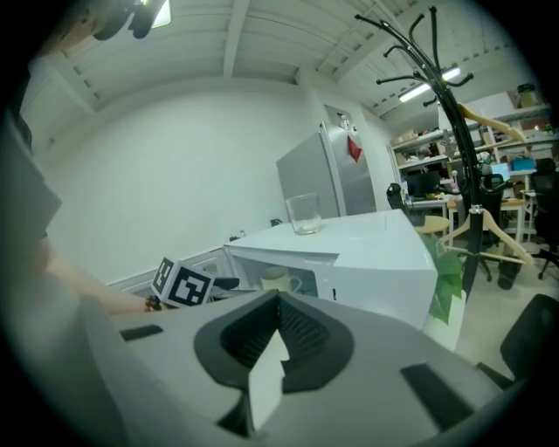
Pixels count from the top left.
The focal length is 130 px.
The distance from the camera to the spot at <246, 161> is 107.6 cm.
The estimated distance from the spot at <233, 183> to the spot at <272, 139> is 60.2 cm.
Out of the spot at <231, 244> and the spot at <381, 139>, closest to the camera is the spot at <231, 244>.
